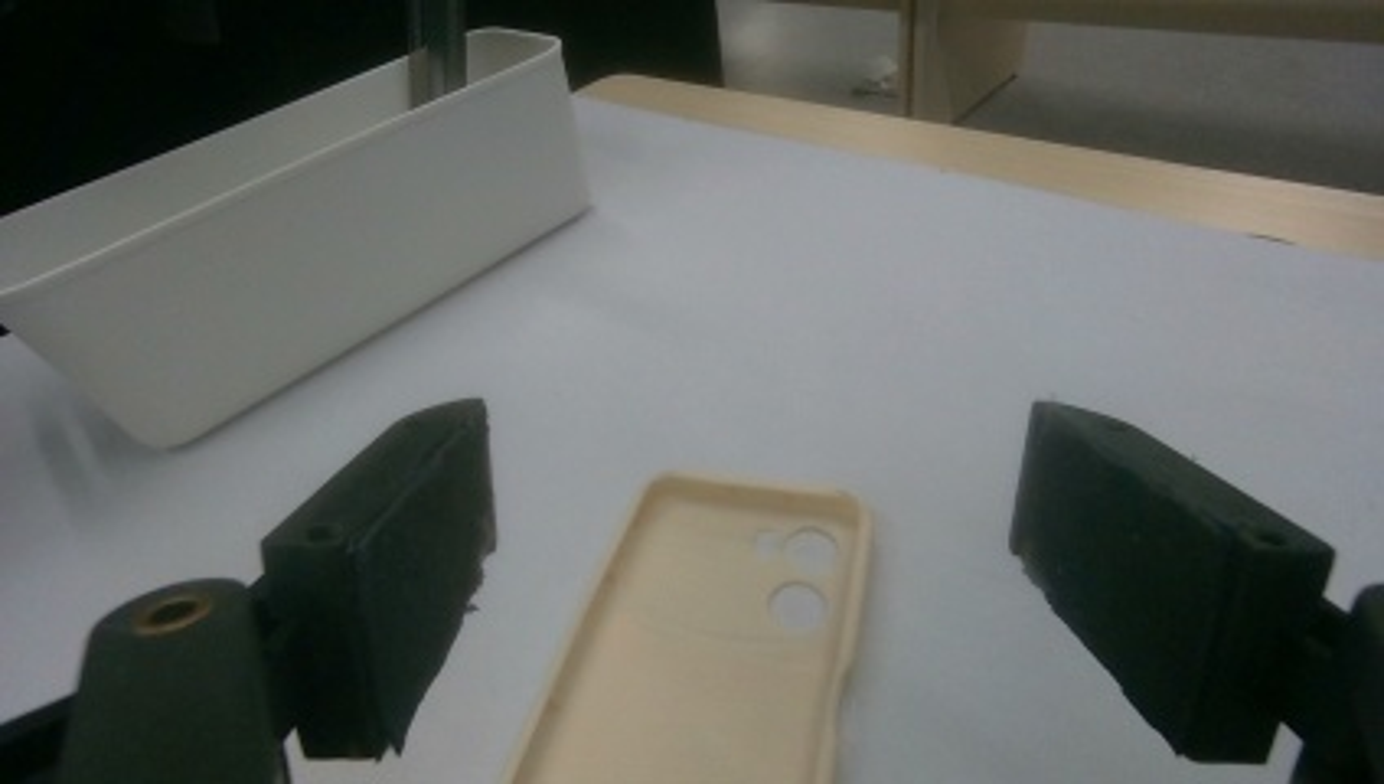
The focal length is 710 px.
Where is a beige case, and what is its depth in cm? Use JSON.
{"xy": [700, 677], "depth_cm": 20.6}
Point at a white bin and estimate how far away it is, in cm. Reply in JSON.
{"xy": [217, 266], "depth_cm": 29.9}
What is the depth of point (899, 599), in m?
0.215
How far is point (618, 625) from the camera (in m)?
0.223
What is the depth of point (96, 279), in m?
0.272
